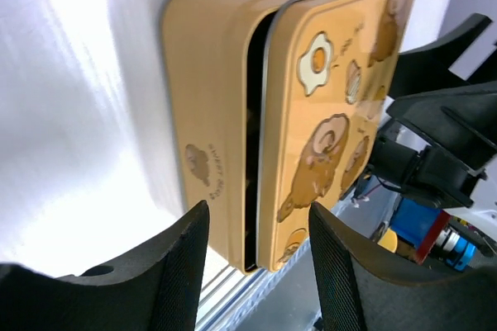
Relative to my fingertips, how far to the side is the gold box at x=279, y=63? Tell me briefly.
Roughly 1.0 centimetres right.

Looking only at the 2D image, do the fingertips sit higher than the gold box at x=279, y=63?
No.

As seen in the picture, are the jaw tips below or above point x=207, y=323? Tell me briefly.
In the picture, the jaw tips are above point x=207, y=323.

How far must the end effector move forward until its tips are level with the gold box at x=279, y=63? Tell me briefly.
About 3.9 centimetres.

